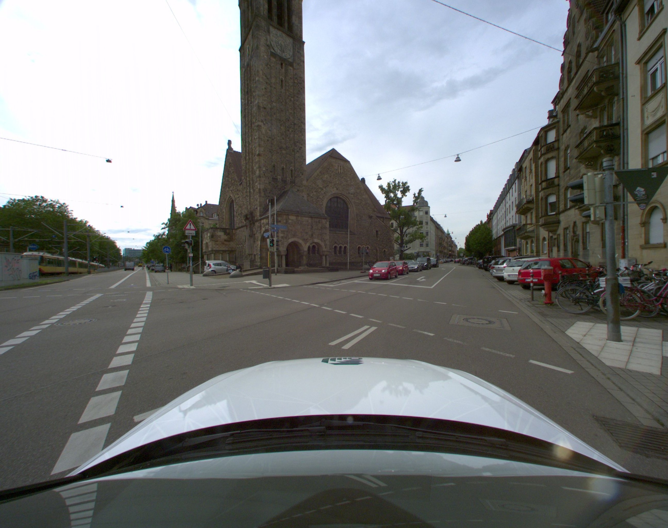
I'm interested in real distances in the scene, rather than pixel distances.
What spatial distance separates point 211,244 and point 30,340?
117 feet

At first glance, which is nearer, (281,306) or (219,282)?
(281,306)

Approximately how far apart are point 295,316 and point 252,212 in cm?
2978

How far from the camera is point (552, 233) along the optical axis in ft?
87.7

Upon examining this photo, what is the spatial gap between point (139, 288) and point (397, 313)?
17329 millimetres

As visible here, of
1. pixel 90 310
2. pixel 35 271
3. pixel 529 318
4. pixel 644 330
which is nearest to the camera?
pixel 644 330

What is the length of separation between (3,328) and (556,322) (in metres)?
13.1

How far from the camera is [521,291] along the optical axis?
451 inches

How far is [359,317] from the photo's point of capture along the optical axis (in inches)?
267

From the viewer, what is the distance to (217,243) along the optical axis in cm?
3823

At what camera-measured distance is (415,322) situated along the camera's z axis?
20.1 feet

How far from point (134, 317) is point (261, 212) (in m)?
26.4

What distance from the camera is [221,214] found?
46.2 metres

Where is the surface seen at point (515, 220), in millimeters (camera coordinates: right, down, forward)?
(33967, -7899, 48127)

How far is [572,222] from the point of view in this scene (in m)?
21.8

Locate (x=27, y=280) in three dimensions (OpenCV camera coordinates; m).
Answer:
(-21.89, 1.24, 17.56)

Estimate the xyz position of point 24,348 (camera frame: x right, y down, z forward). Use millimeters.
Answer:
(-5738, 1540, 4560)

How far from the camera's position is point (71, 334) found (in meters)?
5.46

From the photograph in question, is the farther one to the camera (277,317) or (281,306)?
(281,306)

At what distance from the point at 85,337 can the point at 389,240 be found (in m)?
49.2

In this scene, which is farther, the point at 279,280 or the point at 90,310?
the point at 279,280

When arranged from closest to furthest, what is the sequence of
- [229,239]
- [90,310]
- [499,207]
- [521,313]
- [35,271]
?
[521,313]
[90,310]
[35,271]
[229,239]
[499,207]

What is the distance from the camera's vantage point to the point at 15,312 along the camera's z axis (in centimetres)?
808
